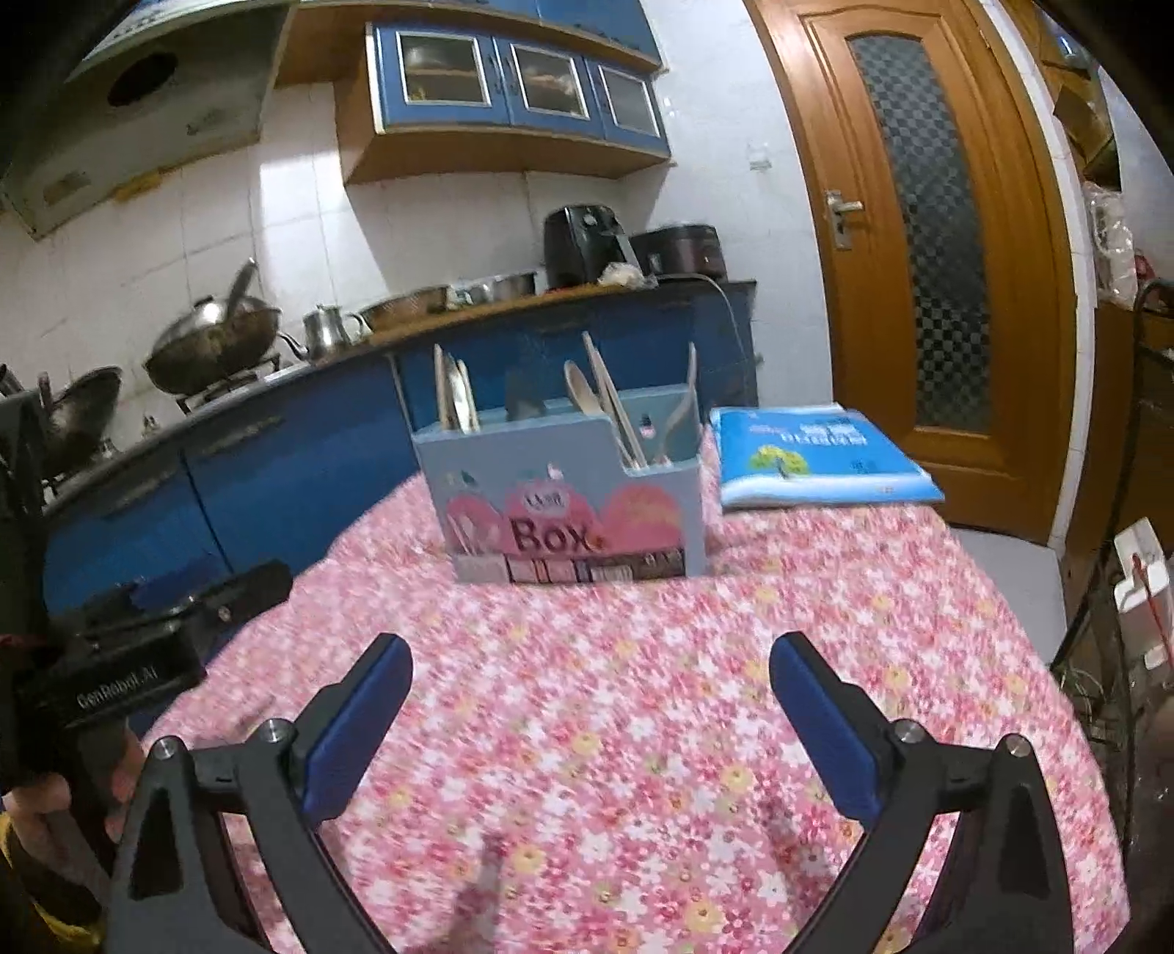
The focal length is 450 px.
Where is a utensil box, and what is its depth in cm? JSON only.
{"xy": [536, 501], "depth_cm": 27.7}
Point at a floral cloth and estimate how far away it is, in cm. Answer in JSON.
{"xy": [588, 773], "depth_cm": 16.6}
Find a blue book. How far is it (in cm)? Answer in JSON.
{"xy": [780, 455], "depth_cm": 39.9}
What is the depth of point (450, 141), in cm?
83.8
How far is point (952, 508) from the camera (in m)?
1.071
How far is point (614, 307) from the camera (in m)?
0.972
